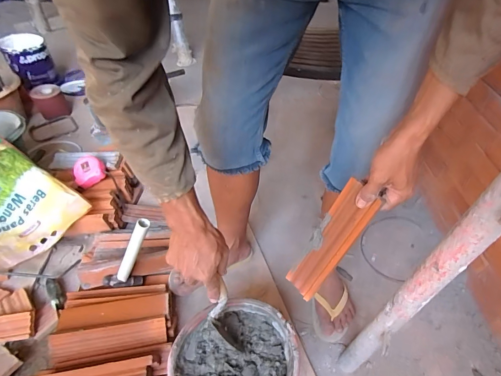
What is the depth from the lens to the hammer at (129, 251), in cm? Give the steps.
Edge pixels: (149, 220), (112, 287)
Actual span across the line of sight: about 17.6 cm
Span in the image = sqrt((149 - 112)^2 + (287 - 220)^2) = 77 px
Focal length: about 310 px
Distance from the camera = focal length * actual span / span in the image = 310 * 17.6 / 77 = 70.9 cm
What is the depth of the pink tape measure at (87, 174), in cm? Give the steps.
Edge pixels: (86, 155), (86, 189)
Actual span across the line of sight: about 10.3 cm
Span in the image = 189 - 155 = 34 px
Distance from the camera = focal length * actual span / span in the image = 310 * 10.3 / 34 = 93.9 cm
